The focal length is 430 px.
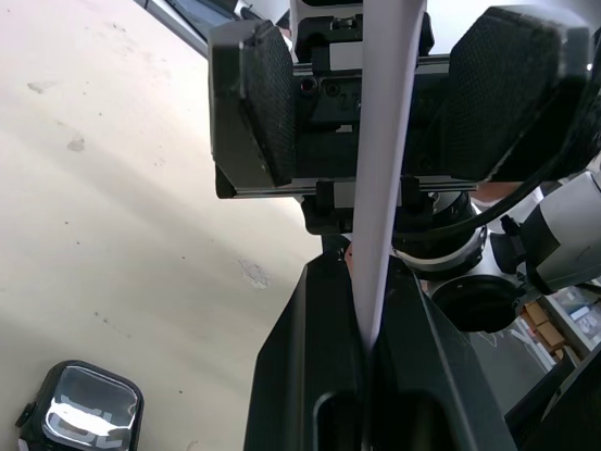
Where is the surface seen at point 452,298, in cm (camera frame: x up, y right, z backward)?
(-4.9, 10.2, -28.4)

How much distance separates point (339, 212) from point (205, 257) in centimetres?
16.2

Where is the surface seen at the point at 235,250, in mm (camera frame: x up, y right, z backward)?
(-17, -44, -292)

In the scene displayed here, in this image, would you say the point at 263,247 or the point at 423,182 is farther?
the point at 263,247

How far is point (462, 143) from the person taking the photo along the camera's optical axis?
8.6cm

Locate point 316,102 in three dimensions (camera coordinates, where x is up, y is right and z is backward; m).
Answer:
(0.033, 0.004, -0.114)

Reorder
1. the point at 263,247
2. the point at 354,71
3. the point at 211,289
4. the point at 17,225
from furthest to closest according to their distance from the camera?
1. the point at 263,247
2. the point at 211,289
3. the point at 17,225
4. the point at 354,71

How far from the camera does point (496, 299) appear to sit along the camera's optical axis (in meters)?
0.279

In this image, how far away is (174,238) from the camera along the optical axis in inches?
10.22

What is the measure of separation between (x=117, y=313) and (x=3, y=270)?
0.048 m

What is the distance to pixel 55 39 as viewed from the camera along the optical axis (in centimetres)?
32.8

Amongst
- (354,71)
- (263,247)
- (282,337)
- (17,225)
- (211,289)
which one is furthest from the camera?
(263,247)

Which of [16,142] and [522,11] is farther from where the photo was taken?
[16,142]

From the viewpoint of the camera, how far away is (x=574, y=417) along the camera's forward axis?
0.663ft

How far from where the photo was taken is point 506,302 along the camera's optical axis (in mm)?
280

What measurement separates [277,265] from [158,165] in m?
0.110

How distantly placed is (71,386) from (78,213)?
98 millimetres

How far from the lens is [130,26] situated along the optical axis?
0.449m

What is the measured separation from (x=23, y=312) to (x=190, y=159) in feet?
0.635

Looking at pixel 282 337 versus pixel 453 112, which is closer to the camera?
pixel 282 337

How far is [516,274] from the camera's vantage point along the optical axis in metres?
0.284

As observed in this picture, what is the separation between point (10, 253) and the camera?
0.597 feet

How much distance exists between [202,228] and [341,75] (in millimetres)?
188
